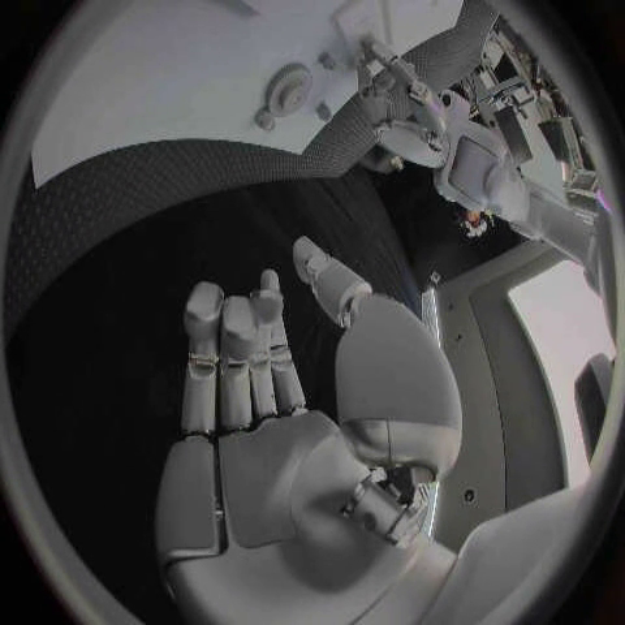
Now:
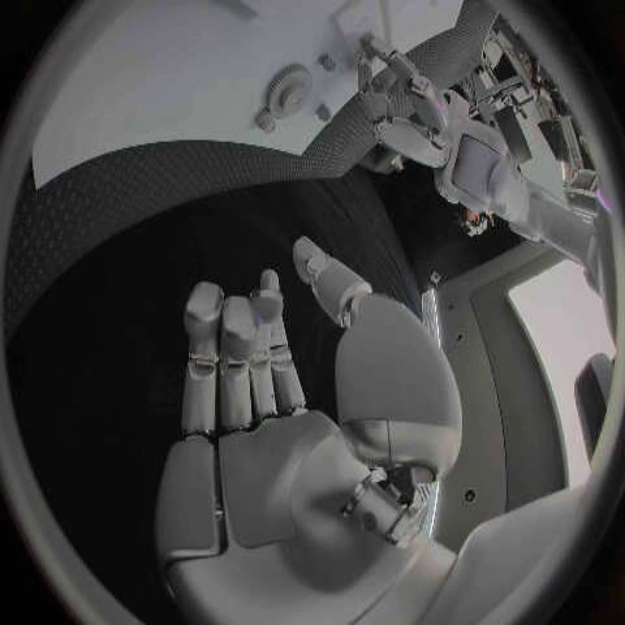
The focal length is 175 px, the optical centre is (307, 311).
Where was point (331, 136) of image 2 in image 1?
[331, 135]
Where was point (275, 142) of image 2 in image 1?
[274, 141]
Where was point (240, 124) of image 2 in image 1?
[240, 123]
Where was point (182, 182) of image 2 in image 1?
[182, 181]
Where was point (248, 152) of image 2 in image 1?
[247, 152]
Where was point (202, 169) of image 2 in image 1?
[202, 168]
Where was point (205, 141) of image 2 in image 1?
[204, 140]
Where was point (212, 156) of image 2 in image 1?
[212, 155]
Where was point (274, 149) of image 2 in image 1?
[274, 148]
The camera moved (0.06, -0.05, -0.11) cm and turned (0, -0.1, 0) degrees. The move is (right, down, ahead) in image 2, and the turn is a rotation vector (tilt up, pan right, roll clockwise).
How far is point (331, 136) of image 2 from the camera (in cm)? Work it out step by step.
In image 1: (331, 135)
Lens distortion: small
Corrected for the turn = (331, 135) rotated by (0, 0.1, 0) degrees = (331, 135)
Parallax in y = 135 − 136 = -1 px, too small to triangulate
Estimated depth ≈ 32.5 cm
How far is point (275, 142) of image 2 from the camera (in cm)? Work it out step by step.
In image 1: (274, 141)
Lens distortion: too large to triangulate
Estimated depth ≈ 22.9 cm
